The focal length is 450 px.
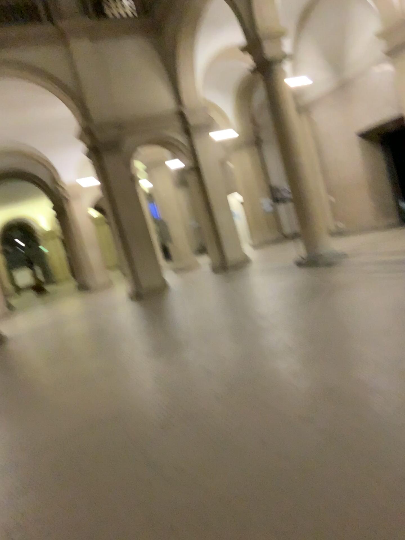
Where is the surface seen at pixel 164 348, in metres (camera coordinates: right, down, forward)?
(-0.41, 0.93, 4.97)

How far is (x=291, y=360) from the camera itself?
367 cm

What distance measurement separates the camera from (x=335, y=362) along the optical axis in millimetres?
3377

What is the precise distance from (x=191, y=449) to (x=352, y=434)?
3.08 feet

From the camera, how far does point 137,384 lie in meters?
4.10

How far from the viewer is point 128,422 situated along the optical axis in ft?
11.0

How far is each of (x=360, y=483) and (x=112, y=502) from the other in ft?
4.21

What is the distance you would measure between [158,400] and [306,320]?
1795mm

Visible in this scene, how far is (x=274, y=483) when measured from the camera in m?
2.19

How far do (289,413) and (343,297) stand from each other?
8.06ft

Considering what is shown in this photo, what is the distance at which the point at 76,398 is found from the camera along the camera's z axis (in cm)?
415

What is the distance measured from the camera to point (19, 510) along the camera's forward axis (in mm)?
2570

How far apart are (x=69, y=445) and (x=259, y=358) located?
168 centimetres

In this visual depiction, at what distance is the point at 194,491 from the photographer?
2293mm

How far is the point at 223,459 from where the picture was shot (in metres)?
2.50

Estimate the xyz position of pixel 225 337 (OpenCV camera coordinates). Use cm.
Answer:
(26, 78, 480)

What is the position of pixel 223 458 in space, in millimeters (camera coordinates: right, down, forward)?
(124, 1086, 2523)
